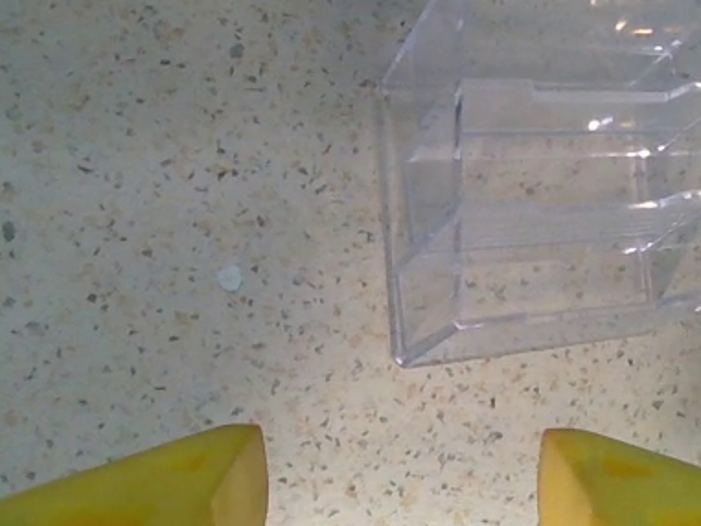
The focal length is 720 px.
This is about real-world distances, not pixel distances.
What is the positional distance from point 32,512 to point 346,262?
0.551 ft

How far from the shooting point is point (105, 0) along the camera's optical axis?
212 mm

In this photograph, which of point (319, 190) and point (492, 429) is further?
point (492, 429)

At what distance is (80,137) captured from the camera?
21.2cm

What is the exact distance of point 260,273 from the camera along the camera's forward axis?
0.228m

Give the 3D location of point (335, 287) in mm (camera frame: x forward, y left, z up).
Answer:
(235, 4, -8)

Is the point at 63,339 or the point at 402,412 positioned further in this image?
the point at 402,412

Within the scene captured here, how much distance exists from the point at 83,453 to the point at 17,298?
0.158ft

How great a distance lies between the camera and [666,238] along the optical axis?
0.821ft

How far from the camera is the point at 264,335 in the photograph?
0.229 m

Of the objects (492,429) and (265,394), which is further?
(492,429)

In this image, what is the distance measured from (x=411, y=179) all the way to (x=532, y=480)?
0.116 meters

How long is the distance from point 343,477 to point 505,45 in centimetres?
15.9

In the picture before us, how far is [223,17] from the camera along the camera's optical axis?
22.3 cm

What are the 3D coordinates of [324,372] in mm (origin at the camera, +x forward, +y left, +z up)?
(235, 8, -35)

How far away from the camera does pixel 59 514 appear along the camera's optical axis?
7.4 centimetres

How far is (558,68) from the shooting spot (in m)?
0.257

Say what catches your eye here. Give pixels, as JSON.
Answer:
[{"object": "clear box", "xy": [567, 159]}]
